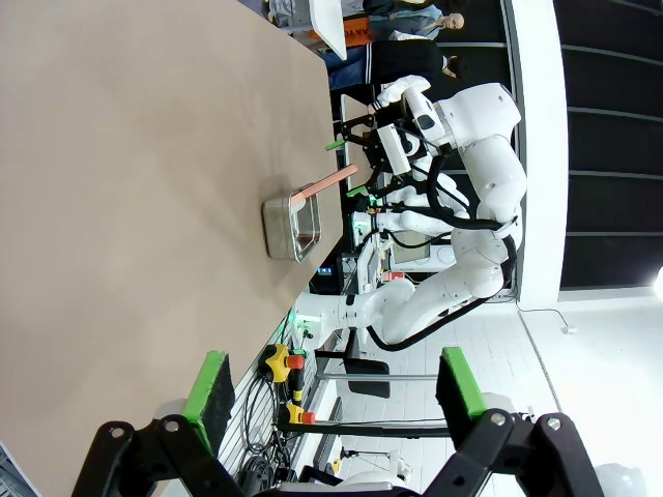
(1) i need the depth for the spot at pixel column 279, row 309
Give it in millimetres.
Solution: about 701 mm
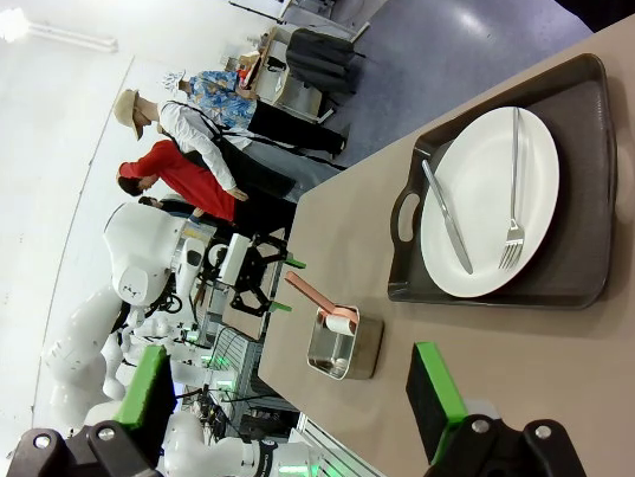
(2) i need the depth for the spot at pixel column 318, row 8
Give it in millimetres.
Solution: about 4660 mm
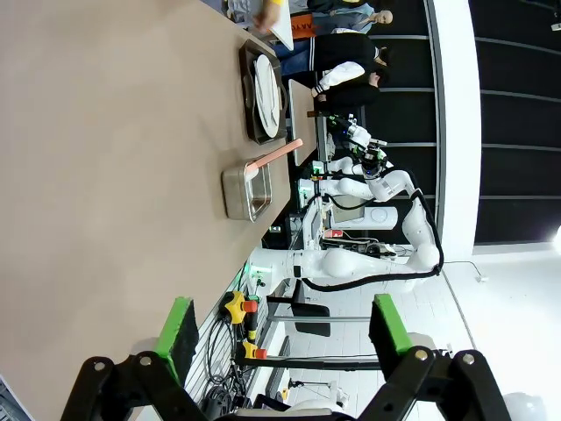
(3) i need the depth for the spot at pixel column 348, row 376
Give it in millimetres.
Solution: about 2504 mm
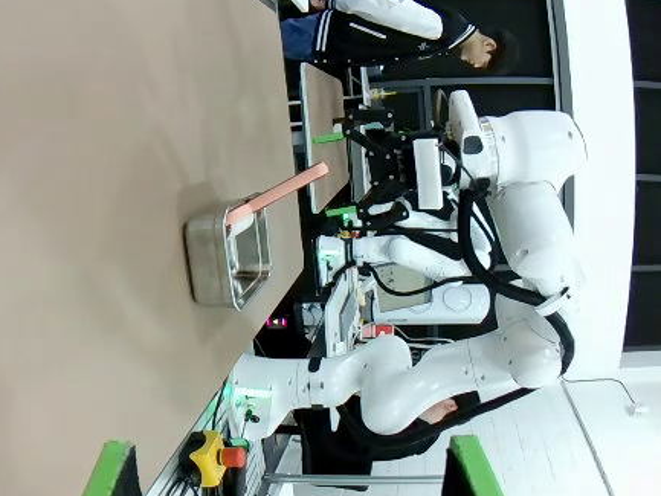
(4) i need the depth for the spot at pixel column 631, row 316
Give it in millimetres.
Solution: about 4194 mm
